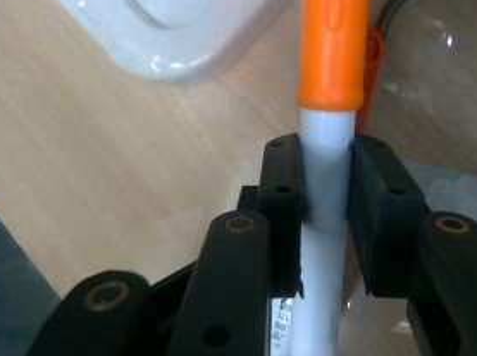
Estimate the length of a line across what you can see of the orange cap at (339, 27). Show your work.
Real size ~ 1.5 cm
Edge pixels: (304, 26), (366, 29)
Apparent size = sqrt((366 - 304)**2 + (29 - 26)**2) = 62 px
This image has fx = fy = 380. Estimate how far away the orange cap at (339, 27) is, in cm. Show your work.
Depth = focal length * real size / apparent size = 380 * 1.5 / 62 = 9.2 cm
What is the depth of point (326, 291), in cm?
10.3
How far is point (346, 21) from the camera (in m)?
0.09
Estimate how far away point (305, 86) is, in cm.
9.5
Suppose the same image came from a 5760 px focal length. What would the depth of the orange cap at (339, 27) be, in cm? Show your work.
Depth = focal length * real size / apparent size = 5760 * 1.5 / 62 = 139.4 cm
